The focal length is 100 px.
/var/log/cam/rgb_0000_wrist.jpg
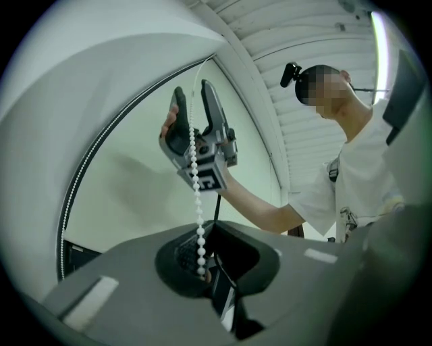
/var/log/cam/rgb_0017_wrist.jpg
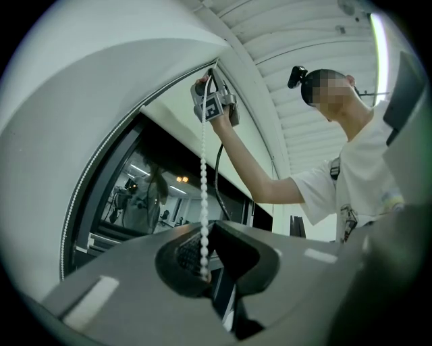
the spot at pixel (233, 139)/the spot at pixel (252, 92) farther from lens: the spot at pixel (252, 92)
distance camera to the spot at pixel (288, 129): 139.6 centimetres
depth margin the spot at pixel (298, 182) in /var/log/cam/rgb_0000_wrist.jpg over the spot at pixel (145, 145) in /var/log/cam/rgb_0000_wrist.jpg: 250.1 centimetres
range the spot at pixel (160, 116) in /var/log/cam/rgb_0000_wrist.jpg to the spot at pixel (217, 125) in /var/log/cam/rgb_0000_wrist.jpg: 24.5 centimetres
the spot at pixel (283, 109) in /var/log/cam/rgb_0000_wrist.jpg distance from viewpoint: 116.8 centimetres
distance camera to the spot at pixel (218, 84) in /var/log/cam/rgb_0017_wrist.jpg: 24.3 centimetres
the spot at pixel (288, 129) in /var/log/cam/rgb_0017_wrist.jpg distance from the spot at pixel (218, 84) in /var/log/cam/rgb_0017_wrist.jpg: 174.3 centimetres
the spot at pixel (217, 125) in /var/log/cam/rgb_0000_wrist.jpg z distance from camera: 16.4 centimetres
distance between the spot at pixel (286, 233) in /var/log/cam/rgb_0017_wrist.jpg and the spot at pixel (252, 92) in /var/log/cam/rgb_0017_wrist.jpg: 291.8 centimetres
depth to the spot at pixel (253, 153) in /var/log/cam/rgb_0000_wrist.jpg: 96.7 centimetres
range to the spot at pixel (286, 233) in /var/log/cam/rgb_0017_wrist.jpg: 194.4 centimetres
